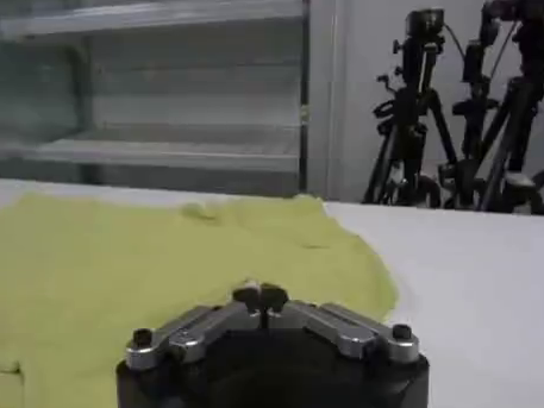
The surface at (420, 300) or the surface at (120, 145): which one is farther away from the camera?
The surface at (120, 145)
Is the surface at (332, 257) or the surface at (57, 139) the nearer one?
The surface at (332, 257)
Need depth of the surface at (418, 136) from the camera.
91.8 cm
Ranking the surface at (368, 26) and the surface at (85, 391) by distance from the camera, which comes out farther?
The surface at (368, 26)
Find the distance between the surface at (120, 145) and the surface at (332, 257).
97.2 cm
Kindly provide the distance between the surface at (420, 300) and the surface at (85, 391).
25.9 cm
